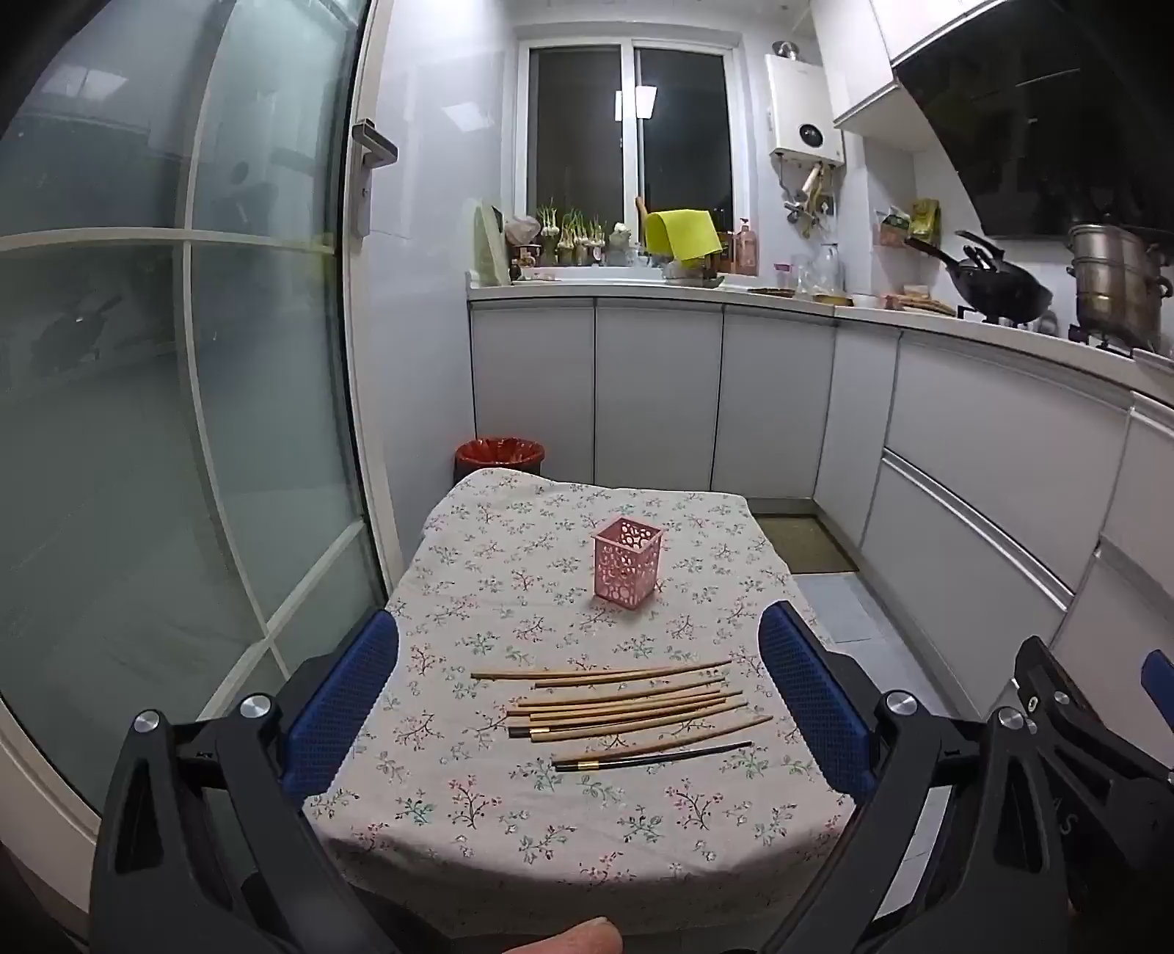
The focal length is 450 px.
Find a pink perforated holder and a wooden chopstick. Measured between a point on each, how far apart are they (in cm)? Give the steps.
Pink perforated holder: at (617, 581), depth ≈ 62.6 cm
Wooden chopstick: at (715, 733), depth ≈ 41.0 cm
Difference in the image plane ≈ 15.6 cm
Depth difference = 62.6 − 41.0 = 21.6 cm
Total distance = √(difference in the image plane² + depth difference²) = √(15.6² + 21.6²) = 26.6 cm
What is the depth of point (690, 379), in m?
1.394
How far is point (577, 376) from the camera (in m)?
1.416
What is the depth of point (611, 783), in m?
0.361
